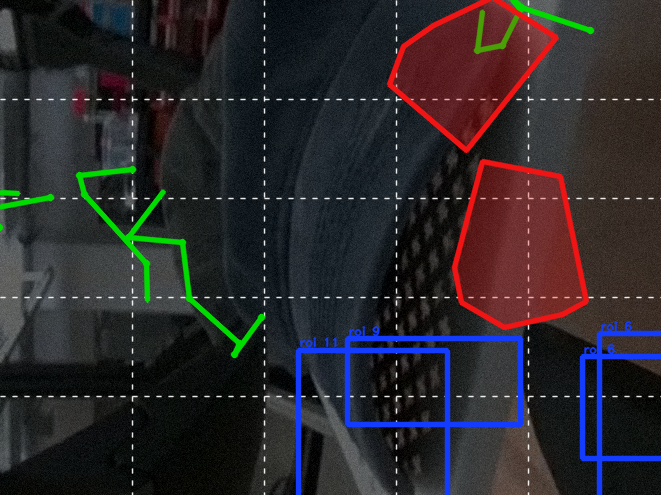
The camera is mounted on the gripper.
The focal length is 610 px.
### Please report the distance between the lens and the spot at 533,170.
The camera's distance to the spot at 533,170 comes out to 0.14 metres.

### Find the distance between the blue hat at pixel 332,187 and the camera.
The blue hat at pixel 332,187 appears at a camera distance of 0.16 metres.

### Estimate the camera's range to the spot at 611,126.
From the viewpoint of this photo, the spot at 611,126 is 0.31 metres away.

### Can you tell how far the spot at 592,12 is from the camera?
The camera sees the spot at 592,12 at a depth of 0.13 metres.

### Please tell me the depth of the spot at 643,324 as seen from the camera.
In camera coordinates, the spot at 643,324 has a depth of 0.29 metres.

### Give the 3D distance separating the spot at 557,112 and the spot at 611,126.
Taking depth into account, the spot at 557,112 and the spot at 611,126 are 0.20 metres apart.

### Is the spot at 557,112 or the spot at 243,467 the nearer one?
Of the spot at 557,112 and the spot at 243,467, nearest the camera position is the spot at 243,467.

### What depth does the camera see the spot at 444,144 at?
The spot at 444,144 sits 0.14 metres from the camera.

